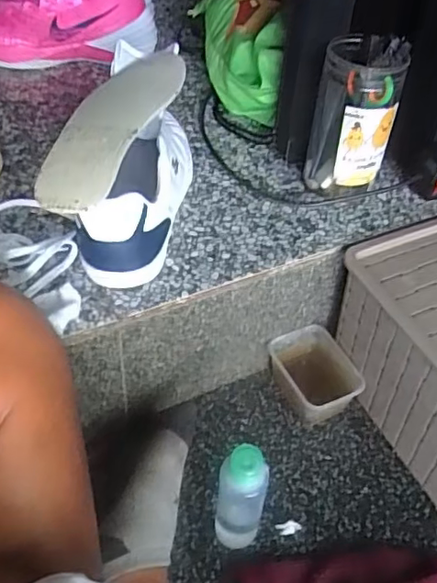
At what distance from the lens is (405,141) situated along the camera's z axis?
2.359 ft

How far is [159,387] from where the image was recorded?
2.168 feet

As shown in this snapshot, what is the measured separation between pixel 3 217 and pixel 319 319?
0.379 meters

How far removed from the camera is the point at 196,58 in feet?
3.085

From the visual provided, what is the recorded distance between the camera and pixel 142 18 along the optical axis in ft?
2.863

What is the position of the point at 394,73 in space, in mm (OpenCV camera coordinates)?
(178, -221, 582)

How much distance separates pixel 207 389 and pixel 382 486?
22.4 cm

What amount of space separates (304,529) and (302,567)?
4.4 centimetres

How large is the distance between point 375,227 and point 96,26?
1.645ft

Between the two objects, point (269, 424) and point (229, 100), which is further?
point (229, 100)

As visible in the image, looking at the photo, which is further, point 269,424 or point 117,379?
point 269,424

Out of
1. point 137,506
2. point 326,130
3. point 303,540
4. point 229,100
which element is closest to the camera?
point 137,506

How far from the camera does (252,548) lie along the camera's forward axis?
1.943 ft

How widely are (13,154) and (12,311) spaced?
35.1 centimetres

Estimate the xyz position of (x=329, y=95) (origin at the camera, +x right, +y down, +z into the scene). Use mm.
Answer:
(120, -212, 625)

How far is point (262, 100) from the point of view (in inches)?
29.06

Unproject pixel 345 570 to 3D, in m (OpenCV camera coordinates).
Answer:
(0.120, 0.263, 0.561)

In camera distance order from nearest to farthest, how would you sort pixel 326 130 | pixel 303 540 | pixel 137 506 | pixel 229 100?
pixel 137 506 → pixel 303 540 → pixel 326 130 → pixel 229 100

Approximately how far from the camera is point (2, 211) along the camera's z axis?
64.2 cm

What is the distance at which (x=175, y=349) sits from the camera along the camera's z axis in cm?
62.6

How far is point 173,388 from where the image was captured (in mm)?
673

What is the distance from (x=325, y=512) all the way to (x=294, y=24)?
1.758 ft
